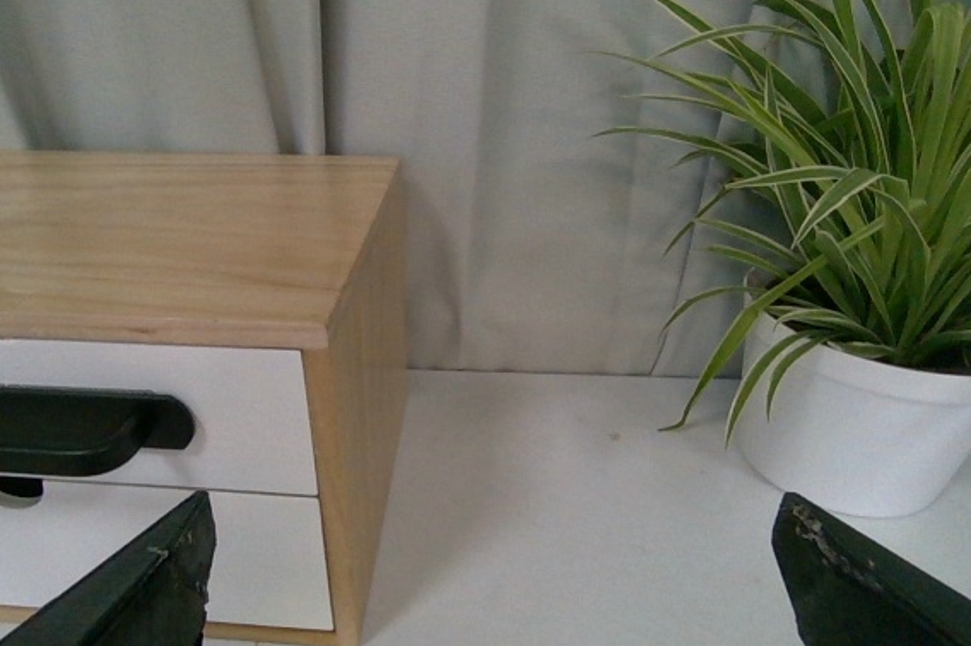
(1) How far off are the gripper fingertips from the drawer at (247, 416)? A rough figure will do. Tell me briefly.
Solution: Distance is 0.21 m.
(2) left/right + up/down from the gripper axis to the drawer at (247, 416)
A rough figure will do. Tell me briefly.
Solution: It's 0.09 m to the left and 0.10 m down.
